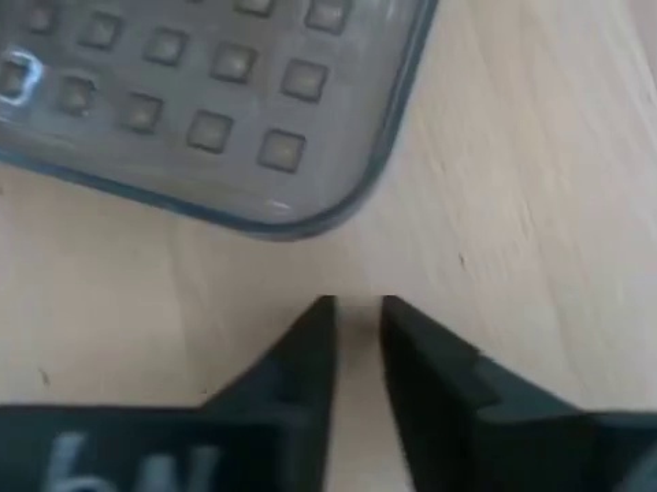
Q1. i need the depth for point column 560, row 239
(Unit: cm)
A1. 11.5 cm

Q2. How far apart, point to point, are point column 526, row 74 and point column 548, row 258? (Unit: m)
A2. 0.050 m

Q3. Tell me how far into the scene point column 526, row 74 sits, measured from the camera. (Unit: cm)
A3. 12.1 cm

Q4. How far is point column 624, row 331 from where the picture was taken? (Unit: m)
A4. 0.113 m

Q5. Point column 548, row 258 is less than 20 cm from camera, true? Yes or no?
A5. Yes

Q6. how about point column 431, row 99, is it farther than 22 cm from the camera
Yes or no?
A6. No

